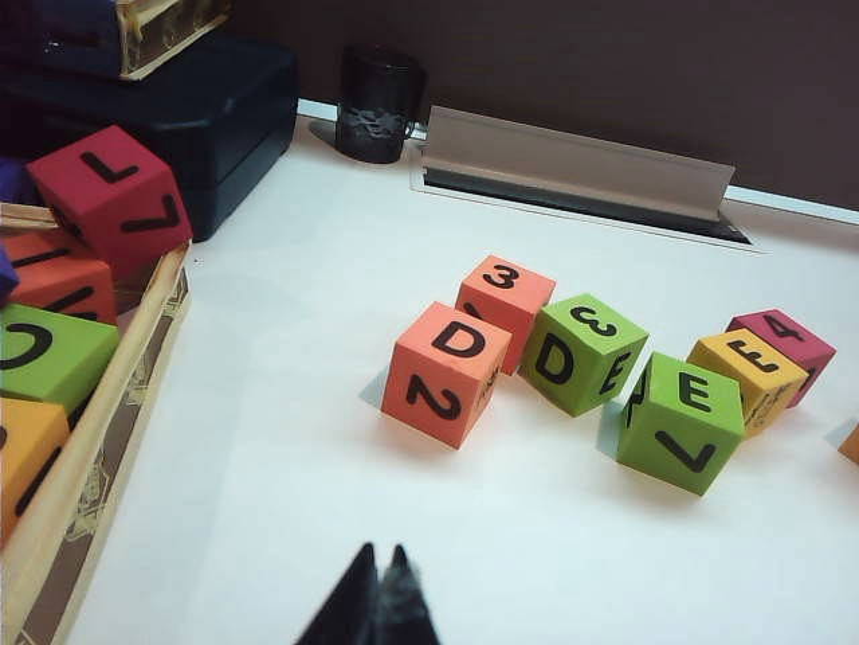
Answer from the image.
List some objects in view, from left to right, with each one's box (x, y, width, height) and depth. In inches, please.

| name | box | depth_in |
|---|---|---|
| green cube | [0, 304, 118, 110] | 10.0 |
| black case | [0, 32, 298, 210] | 16.8 |
| orange cube | [0, 398, 68, 146] | 8.7 |
| wooden box | [0, 204, 189, 441] | 7.6 |
| orange cube | [5, 228, 112, 96] | 11.8 |
| red cube | [28, 126, 164, 154] | 11.9 |
| black mug | [336, 44, 89, 120] | 24.0 |
| orange cube | [381, 302, 130, 147] | 12.3 |
| orange cube | [455, 255, 101, 120] | 15.0 |
| green cube | [519, 294, 129, 123] | 14.2 |
| green cube | [616, 352, 129, 142] | 12.8 |
| yellow cube | [687, 329, 121, 108] | 14.4 |
| red cube | [727, 309, 109, 98] | 16.3 |

